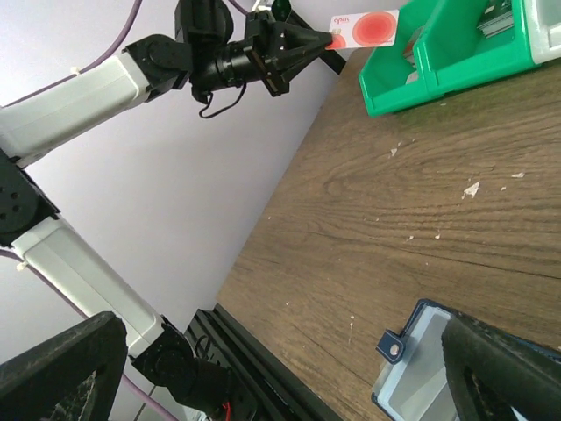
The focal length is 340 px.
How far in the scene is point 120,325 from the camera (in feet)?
0.308

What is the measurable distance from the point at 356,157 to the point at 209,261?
1.376 feet

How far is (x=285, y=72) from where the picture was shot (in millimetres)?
457

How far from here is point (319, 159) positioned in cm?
68.8

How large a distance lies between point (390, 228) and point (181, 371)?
0.319 meters

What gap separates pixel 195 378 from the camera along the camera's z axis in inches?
17.57

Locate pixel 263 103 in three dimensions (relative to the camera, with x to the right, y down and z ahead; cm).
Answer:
(-3.8, -26.5, 84.4)

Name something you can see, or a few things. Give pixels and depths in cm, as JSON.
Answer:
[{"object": "red circle", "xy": [364, 29], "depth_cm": 42.8}]

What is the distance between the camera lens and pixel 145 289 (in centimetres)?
73.3

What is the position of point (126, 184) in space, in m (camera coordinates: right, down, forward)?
(-0.318, -0.054, 0.711)

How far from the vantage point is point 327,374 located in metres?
0.368

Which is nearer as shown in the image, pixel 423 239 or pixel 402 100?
pixel 423 239

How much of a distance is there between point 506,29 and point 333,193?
1.027 ft

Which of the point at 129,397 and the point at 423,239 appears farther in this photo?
the point at 129,397

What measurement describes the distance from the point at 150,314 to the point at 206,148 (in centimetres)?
44.5

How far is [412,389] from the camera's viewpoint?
271 mm

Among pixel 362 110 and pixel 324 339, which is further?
pixel 362 110

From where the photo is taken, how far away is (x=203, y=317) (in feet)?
2.387
